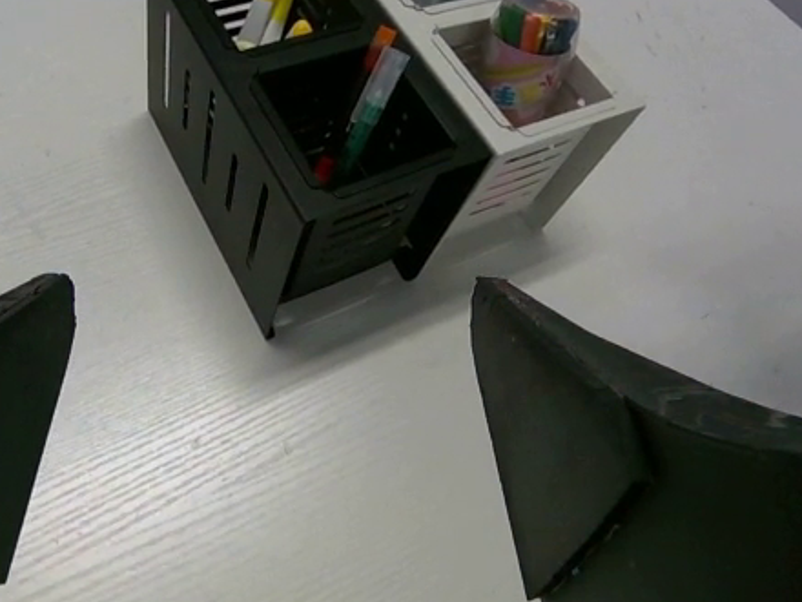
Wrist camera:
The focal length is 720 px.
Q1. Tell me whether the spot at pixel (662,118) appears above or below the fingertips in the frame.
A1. above

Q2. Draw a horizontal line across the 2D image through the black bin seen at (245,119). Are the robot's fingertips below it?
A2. yes

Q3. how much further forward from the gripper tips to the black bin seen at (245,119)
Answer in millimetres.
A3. 172 millimetres

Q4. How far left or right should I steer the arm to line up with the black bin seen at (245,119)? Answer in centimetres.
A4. 2 centimetres left

